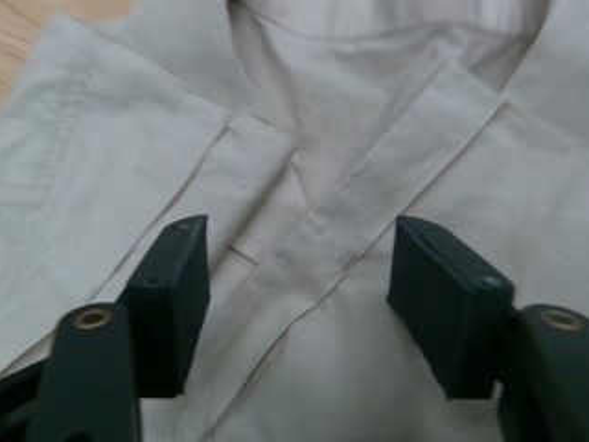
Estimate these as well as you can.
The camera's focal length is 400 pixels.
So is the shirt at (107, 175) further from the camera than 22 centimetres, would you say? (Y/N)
N
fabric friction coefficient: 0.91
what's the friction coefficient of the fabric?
the fabric's friction coefficient is 0.91.
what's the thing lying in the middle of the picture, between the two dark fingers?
a pale grey or beige shirt
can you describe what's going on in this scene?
a pale, greyish piece of clothing is spread out and fills most of the view, with some folds and seams showing. two dark gripper fingers reach in from the bottom left and bottom right. a bit of light wood-look surface peeks out at the top left.
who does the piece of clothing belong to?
can't tell from the photo
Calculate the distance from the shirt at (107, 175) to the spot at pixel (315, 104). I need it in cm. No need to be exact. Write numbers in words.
eight centimetres
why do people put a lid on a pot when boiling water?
it keeps the heat in so the water boils faster.
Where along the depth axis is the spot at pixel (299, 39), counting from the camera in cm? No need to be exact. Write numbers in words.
sixteen centimetres
